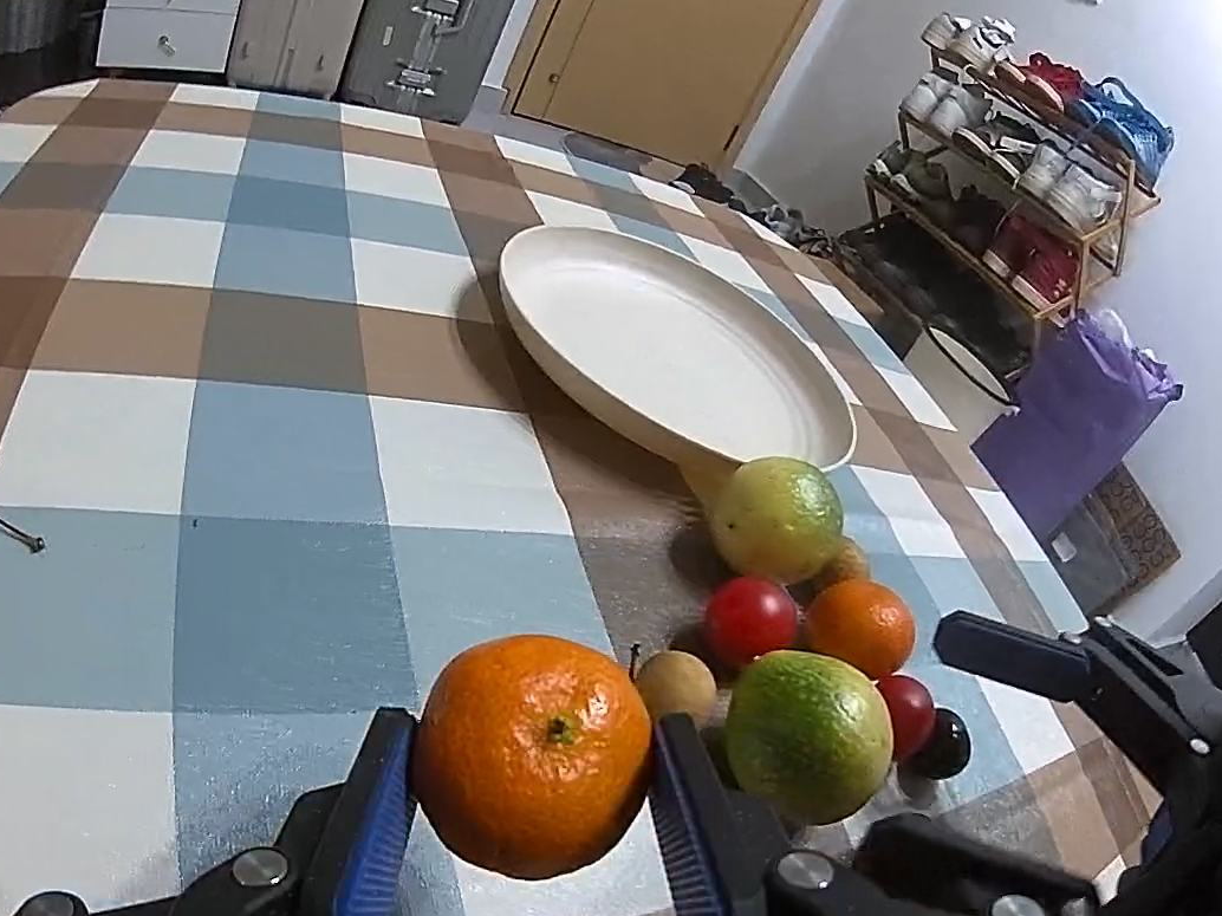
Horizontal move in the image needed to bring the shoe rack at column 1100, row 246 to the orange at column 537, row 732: left.
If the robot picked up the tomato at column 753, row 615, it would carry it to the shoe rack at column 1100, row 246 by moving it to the right in the frame.
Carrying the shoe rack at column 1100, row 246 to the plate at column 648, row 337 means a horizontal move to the left in the frame.
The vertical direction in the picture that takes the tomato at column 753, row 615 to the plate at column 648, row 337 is up.
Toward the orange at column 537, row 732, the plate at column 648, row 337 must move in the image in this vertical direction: down.
